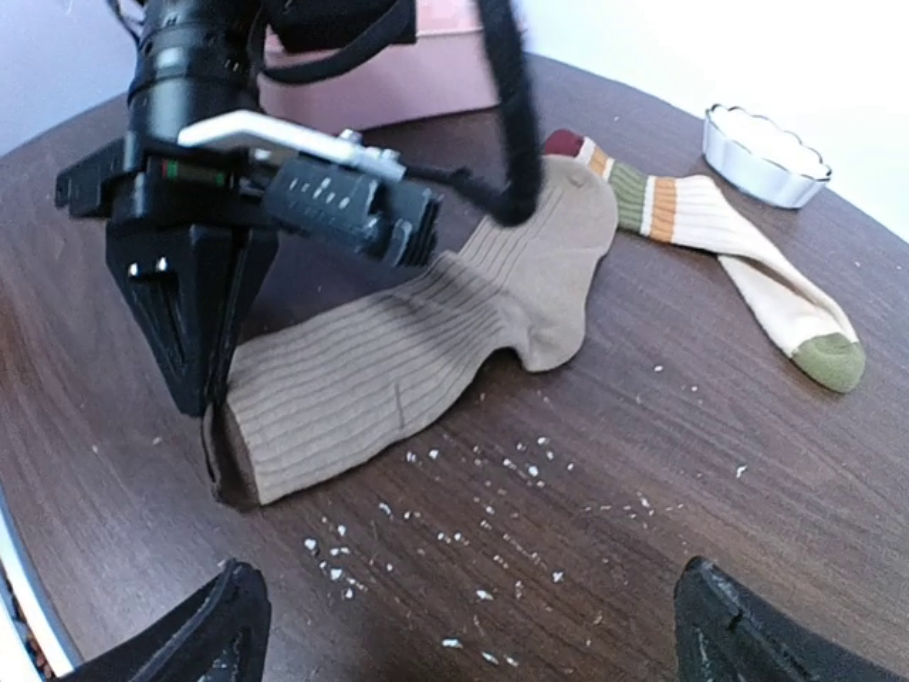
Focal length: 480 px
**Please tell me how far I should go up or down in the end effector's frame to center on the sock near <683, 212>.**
44 mm up

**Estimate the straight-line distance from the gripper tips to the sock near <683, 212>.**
About 306 mm

